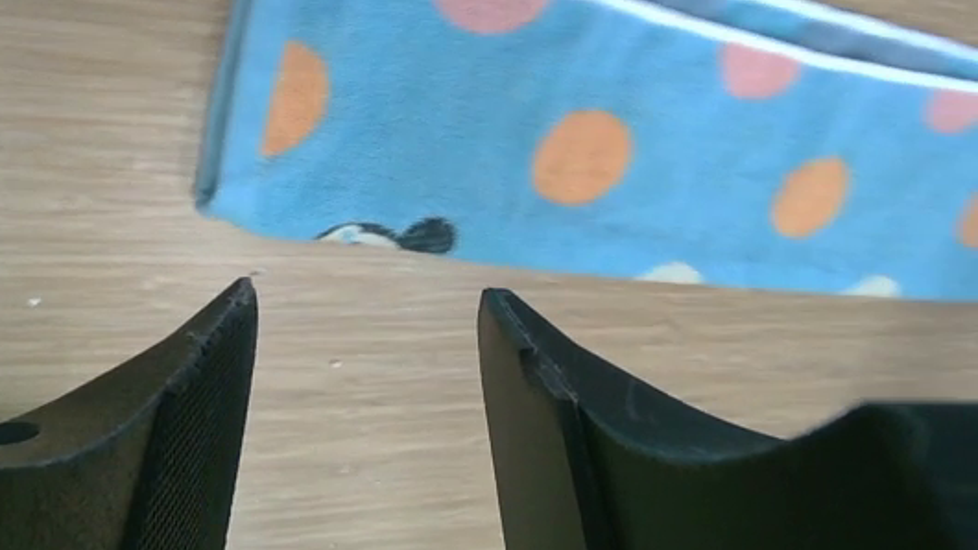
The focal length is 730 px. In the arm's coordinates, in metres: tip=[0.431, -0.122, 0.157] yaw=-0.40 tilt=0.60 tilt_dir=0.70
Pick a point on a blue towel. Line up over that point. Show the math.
Blue towel: pixel (454, 83)
Going straight down, the gripper lands at: (273, 142)
Gap right in the picture ≈ 0.069 m
Gap up in the picture ≈ 0.016 m
Picture right, in the arm's axes = (cos(yaw), sin(yaw)) = (cos(-0.40), sin(-0.40)) = (0.921, -0.389)
Picture up, in the arm's axes = (-sin(yaw), cos(yaw)) = (0.389, 0.921)
Move = gap right * picture right + gap up * picture up = 0.069 * (0.921, -0.389) + 0.016 * (0.389, 0.921) = (0.070, -0.012) m
Goal = tip + move = (0.431, -0.122) + (0.070, -0.012) = (0.501, -0.134) m
Length of the move = sqrt(0.070^2 + (-0.012)^2) = 0.071 m
Lined up to begin with (within 0.02 m)? 0.071 >= 0.02, so no
